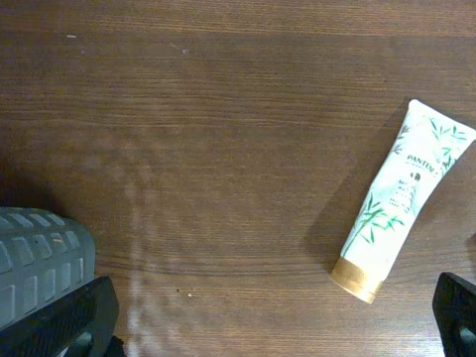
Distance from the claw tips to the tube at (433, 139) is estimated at 0.299 metres.
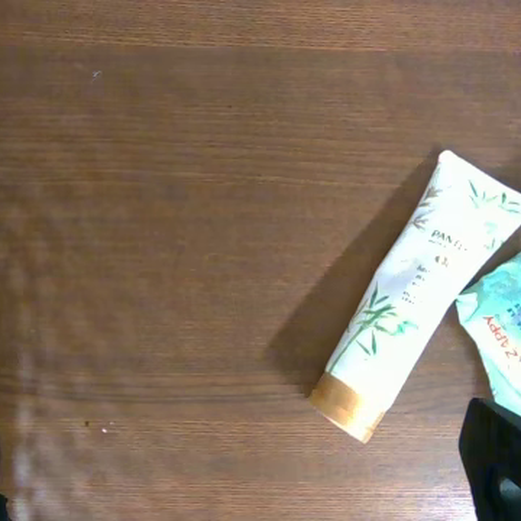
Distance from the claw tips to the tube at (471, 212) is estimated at 0.298 metres.
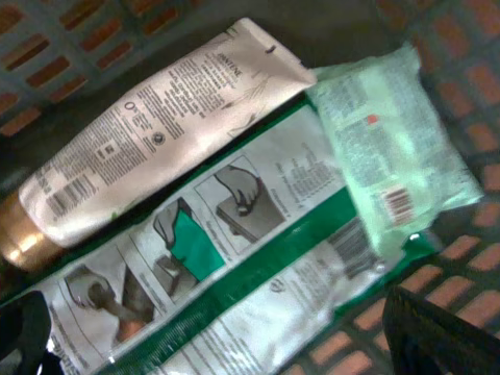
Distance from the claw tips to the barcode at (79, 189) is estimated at 0.132 metres.
